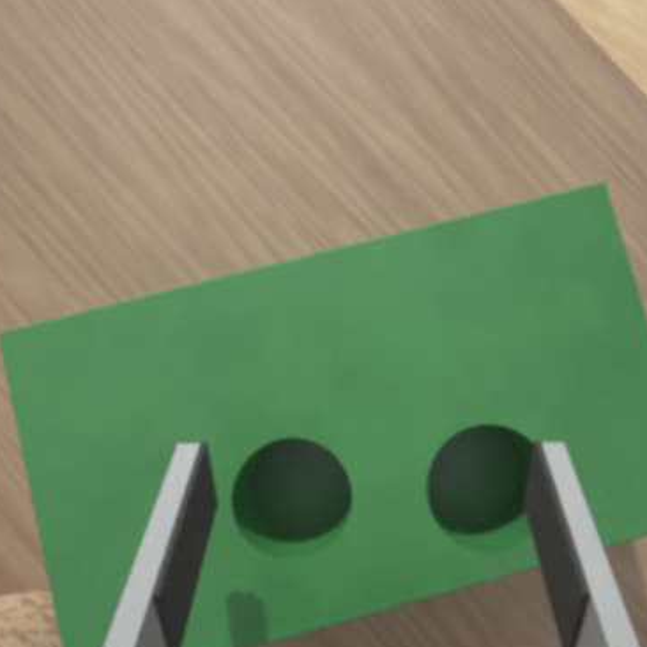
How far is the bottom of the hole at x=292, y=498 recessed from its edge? 2.9 cm
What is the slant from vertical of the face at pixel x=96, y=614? 90°
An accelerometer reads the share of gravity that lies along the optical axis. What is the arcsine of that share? 84°
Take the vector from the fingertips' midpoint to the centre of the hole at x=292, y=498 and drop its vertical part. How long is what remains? 1.9 cm
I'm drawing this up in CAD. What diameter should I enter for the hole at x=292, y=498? 2.7 cm
